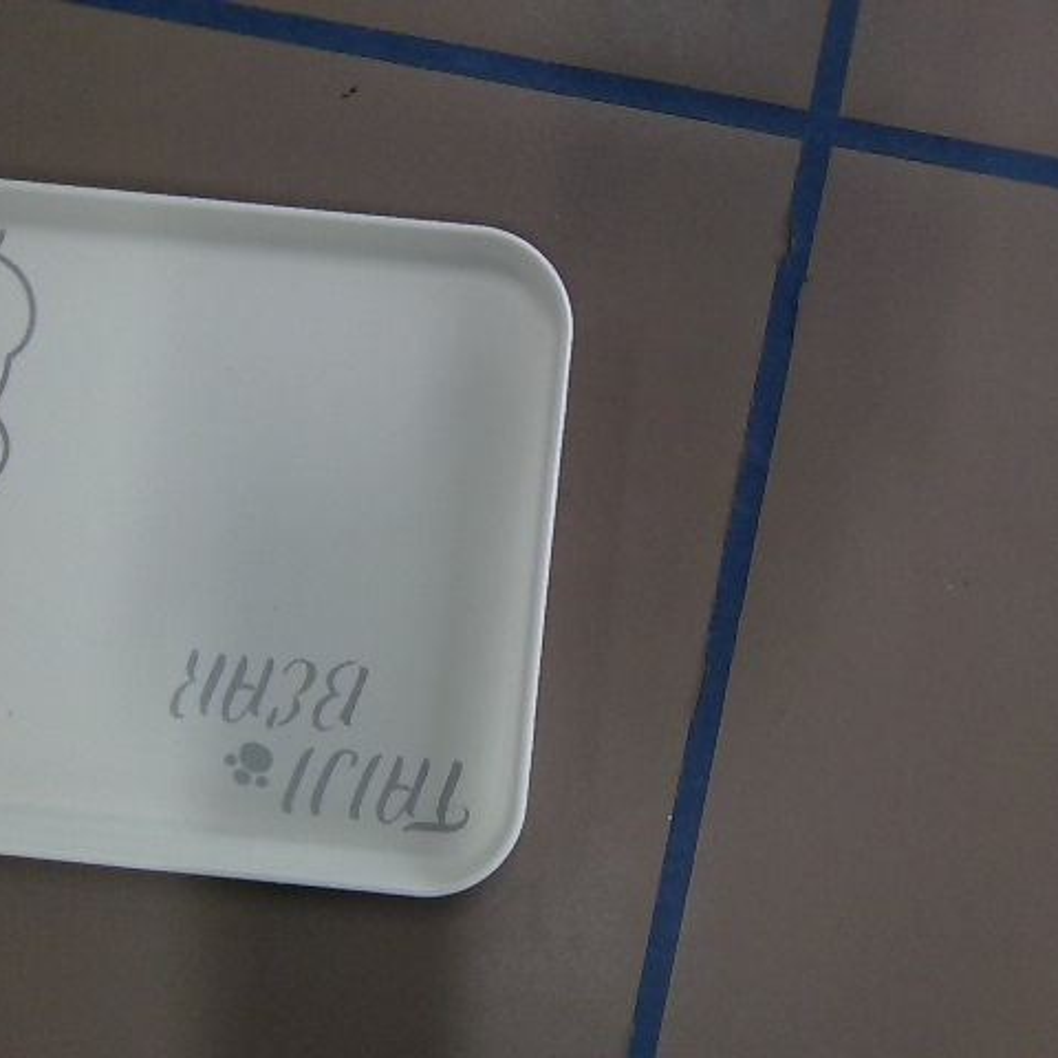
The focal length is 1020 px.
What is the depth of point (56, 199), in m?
0.341
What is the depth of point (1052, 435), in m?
0.350
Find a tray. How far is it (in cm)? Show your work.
Position in the image: (221, 452)
Edge pixels: (169, 869), (233, 204)
Span in the image = sqrt((233 - 169)^2 + (869 - 204)^2) = 668 px
True span: about 22.5 cm
Depth = focal length * true span / span in the image = 1020 * 22.5 / 668 = 34.4 cm
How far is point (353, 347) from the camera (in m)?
0.345
